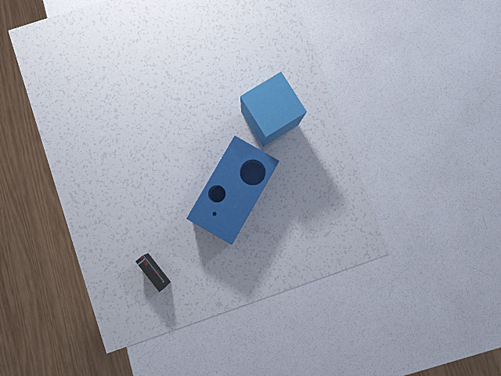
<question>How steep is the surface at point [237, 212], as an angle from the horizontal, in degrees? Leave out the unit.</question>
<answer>0</answer>
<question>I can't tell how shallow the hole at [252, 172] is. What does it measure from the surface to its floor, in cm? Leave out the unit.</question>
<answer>2.8</answer>
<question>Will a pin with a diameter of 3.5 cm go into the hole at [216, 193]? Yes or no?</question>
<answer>no</answer>
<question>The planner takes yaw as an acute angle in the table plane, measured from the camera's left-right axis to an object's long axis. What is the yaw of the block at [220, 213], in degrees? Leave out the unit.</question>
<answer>60</answer>
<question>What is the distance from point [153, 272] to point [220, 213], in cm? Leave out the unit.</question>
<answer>11.5</answer>
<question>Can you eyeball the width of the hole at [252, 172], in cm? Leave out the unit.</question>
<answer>3.3</answer>
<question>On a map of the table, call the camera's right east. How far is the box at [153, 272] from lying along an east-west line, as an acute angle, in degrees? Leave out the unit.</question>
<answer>51</answer>
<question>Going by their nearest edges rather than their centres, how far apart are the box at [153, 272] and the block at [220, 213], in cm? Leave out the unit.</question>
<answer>7.5</answer>
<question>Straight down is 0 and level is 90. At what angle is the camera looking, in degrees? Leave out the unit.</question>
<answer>3</answer>
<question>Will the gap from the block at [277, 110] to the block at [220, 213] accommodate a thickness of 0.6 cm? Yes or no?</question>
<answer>yes</answer>
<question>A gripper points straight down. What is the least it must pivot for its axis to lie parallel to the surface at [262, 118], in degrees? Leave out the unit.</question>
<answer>90</answer>
